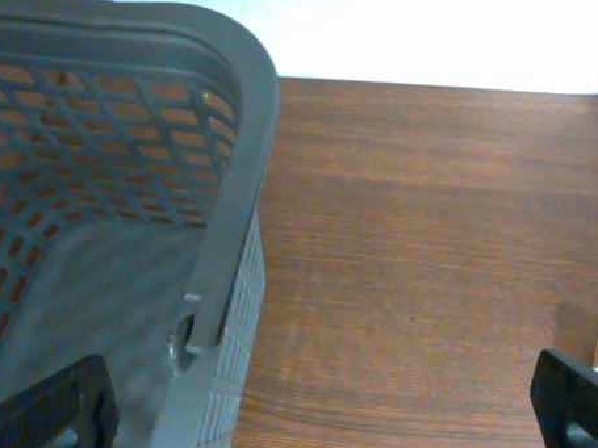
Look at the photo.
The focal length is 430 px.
What depth does the camera see the grey basket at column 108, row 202 at? Reply in plain English.
That's 43.3 cm.

Should you shift left or right to be lined up with the grey basket? Reply in plain English.
Left, I think.

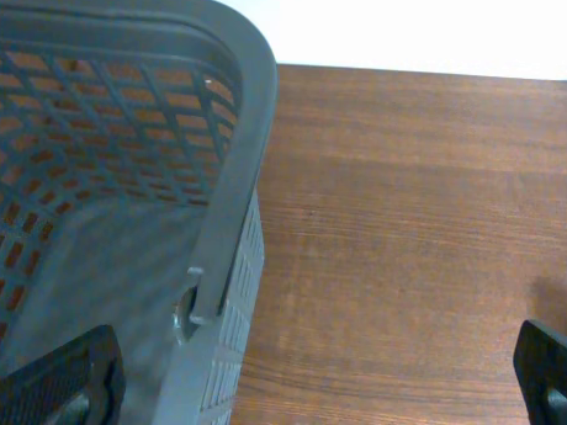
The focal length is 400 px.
What depth does the camera see the grey basket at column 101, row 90 at? Reply in plain English.
That's 30.3 cm.

Should you shift left or right to be lined up with the grey basket? Reply in plain English.
Left, I think.

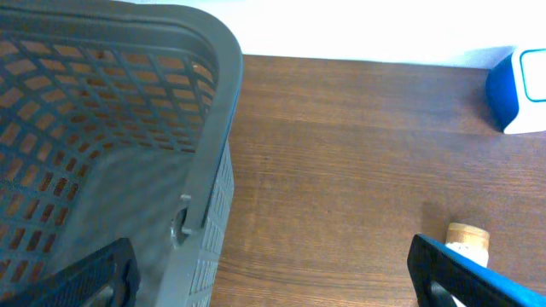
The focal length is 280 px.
What depth does the camera see the grey basket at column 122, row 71 at? Reply in plain English.
That's 30.4 cm.

Should you shift left or right to be lined up with the grey basket? Reply in plain English.
Left, I think.

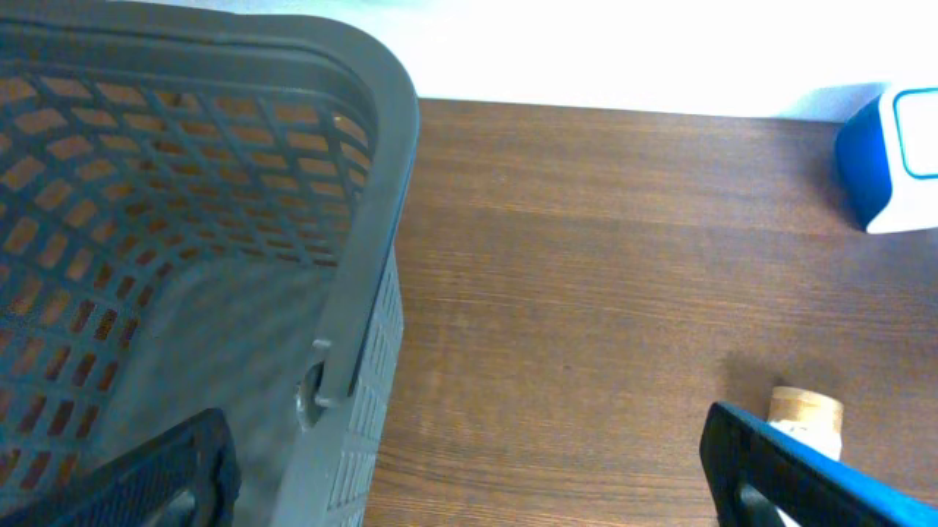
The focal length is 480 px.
What depth does the camera see the grey basket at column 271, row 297 at? Reply in plain English.
That's 46.0 cm.

Should you shift left or right to be lined up with the grey basket? Reply in plain English.
Left, I think.

